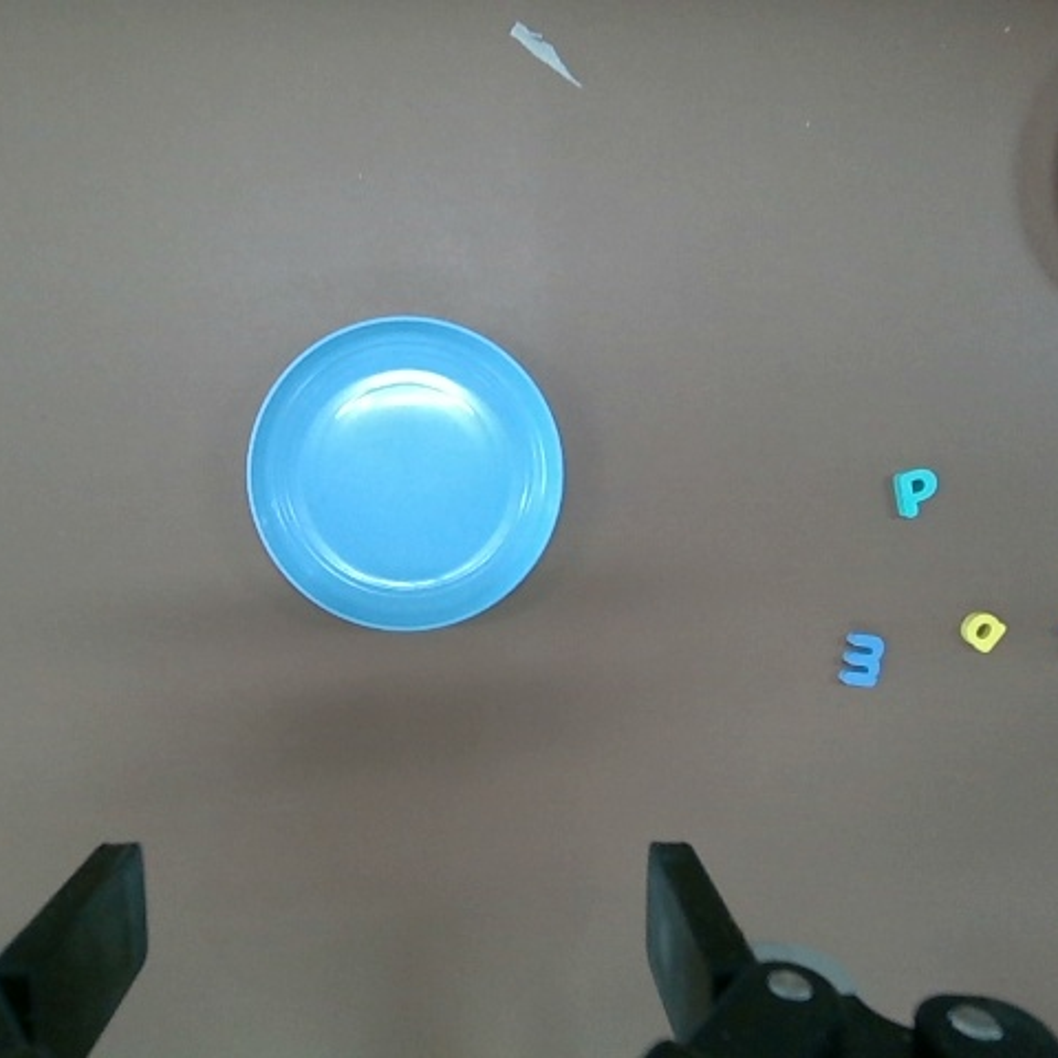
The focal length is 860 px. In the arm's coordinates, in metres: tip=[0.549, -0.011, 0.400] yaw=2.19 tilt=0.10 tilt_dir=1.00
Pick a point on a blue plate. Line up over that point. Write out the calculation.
Blue plate: pixel (404, 446)
Going straight down, the gripper lands at: (414, 525)
Offset right in the picture ~ -0.005 m
Offset up in the picture ~ 0.051 m
Picture right, in the arm's axes = (cos(yaw), sin(yaw)) = (cos(2.19), sin(2.19)) = (-0.580, 0.814)
Picture up, in the arm's axes = (-sin(yaw), cos(yaw)) = (-0.814, -0.580)
Move = offset right * picture right + offset up * picture up = -0.005 * (-0.580, 0.814) + 0.051 * (-0.814, -0.580) = (-0.039, -0.034) m
Target = tip + move = (0.549, -0.011) + (-0.039, -0.034) = (0.510, -0.045) m
Distance to move = sqrt((-0.039)**2 + (-0.034)**2) = 0.052 m
Lined up before the move (within 0.02 m)? 0.052 >= 0.02, so no
